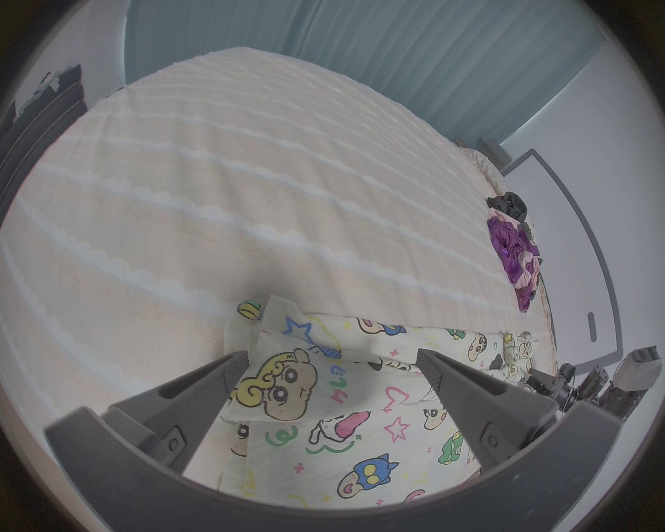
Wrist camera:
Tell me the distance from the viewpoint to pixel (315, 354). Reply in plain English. Judging by eye, pixel (315, 354) is 4.4in from the camera.
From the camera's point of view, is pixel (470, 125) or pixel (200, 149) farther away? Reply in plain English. Ranking pixel (200, 149) and pixel (470, 125) by depth, the farther comes out as pixel (470, 125).
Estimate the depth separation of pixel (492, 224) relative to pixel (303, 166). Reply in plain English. Pixel (492, 224) is farther from the camera than pixel (303, 166) by 9.6in.
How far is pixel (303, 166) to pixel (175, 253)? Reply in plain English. The estimated distance from pixel (175, 253) to pixel (303, 166) is 7.0in.
